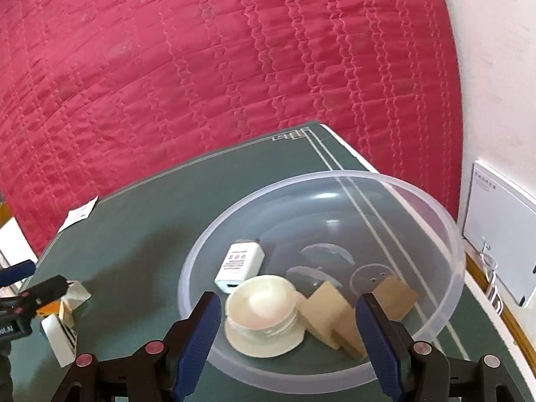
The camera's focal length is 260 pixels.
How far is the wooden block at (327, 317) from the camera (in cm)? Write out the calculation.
True size ≈ 3.1 cm
Edge pixels: (311, 333), (347, 301)
Size in pixels = √((347 - 311)² + (333 - 301)²) = 48 px
Depth = focal length × true size / size in pixels = 260 × 3.1 / 48 = 16.8 cm
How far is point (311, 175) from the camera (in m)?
0.280
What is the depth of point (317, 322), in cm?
15.7
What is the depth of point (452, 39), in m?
0.498
